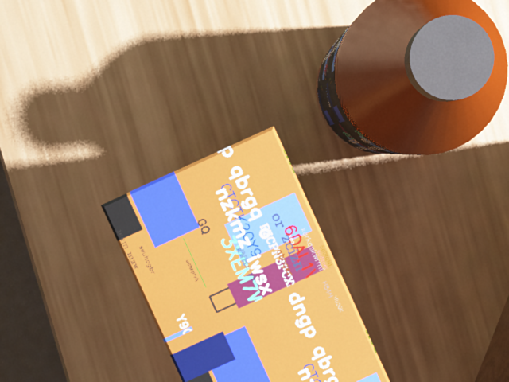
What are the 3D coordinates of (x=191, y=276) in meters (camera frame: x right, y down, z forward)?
(-0.018, 0.024, 0.309)

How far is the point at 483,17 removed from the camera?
446 mm

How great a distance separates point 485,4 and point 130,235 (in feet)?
1.133

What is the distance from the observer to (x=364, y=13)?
45.0 centimetres

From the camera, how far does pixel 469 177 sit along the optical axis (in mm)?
598

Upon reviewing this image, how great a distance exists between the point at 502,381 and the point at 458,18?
232mm

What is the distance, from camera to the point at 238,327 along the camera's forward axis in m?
0.310

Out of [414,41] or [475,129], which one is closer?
[414,41]

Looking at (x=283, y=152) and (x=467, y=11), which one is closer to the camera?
(x=283, y=152)

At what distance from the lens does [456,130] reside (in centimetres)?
44.0

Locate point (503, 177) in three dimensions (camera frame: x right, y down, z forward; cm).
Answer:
(13.4, -0.8, 59.8)

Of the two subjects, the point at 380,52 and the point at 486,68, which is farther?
the point at 380,52

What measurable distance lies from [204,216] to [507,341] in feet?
1.012

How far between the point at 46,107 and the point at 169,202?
11.90 inches

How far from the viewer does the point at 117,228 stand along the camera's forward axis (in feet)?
1.012

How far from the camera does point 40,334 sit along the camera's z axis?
1.360 metres

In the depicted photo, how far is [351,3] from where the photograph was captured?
593mm
